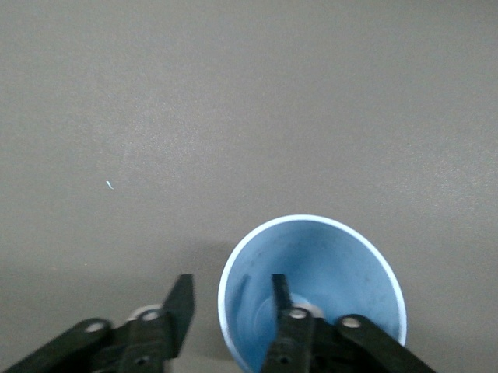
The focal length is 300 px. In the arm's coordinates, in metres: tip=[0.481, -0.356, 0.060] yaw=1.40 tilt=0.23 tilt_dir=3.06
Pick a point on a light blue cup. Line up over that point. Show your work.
Light blue cup: pixel (336, 272)
Where the gripper would land: (232, 303)
Offset right in the picture ≈ 0.057 m
Offset up in the picture ≈ 0.015 m
Picture right, in the arm's axes = (cos(yaw), sin(yaw)) = (cos(1.40), sin(1.40)) = (0.170, 0.985)
Picture up, in the arm's axes = (-sin(yaw), cos(yaw)) = (-0.985, 0.170)
Move = offset right × picture right + offset up × picture up = 0.057 × (0.170, 0.985) + 0.015 × (-0.985, 0.170) = (-0.005, 0.059) m
Target = tip + move = (0.481, -0.356) + (-0.005, 0.059) = (0.476, -0.297) m
Distance to move = √((-0.005)² + 0.059²) = 0.059 m
Lined up to begin with (within 0.02 m)? 0.059 ≥ 0.02, so no
